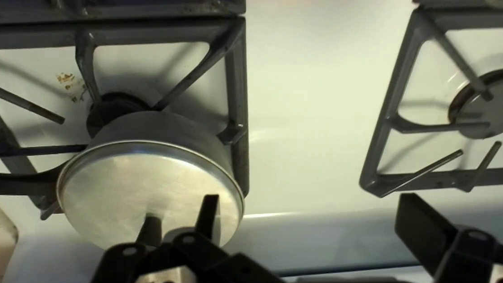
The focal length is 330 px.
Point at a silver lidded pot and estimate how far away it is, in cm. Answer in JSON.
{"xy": [138, 189], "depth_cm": 26.8}
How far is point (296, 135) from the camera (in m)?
0.366
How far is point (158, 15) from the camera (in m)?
0.262
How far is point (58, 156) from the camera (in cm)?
36.3
